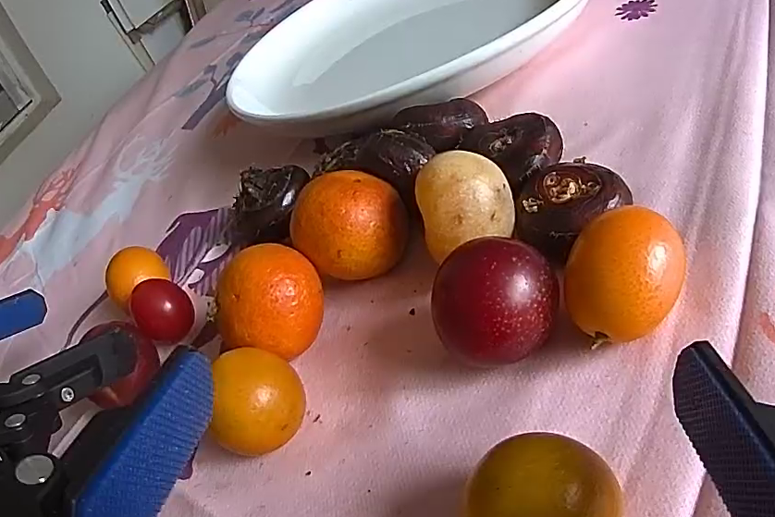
**If I'm looking through this camera, how far away is the orange at pixel (269, 290) in cm?**
18.8 cm

**camera to the red fruit at pixel (496, 294) distance pls
Measure in cm.**
15.7 cm

**Verify: width of the red fruit at pixel (496, 294) > 2 cm?**
yes

**How much distance lies between the red fruit at pixel (496, 294) and the orange at pixel (269, 290), point to point in cm?**
8.2 cm

